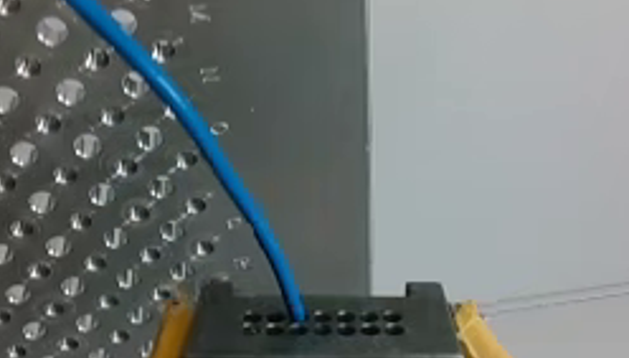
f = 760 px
I need to know which is nearer the camera, the black connector block near column 325, row 336 or the spot at column 11, row 283.

The black connector block near column 325, row 336

Are the camera and the spot at column 511, row 29 separated by more than 20 in? Answer yes or no.

Yes

Of the spot at column 138, row 300 and the spot at column 609, row 148, is the latter farther from the camera? Answer yes or no.

Yes

From where this photo was taken, how far away is the spot at column 625, row 29? Roughly is fine.

35 in

Work out how far the spot at column 145, row 3 is from the camera's viewpoint. Roughly is fine.

9 in

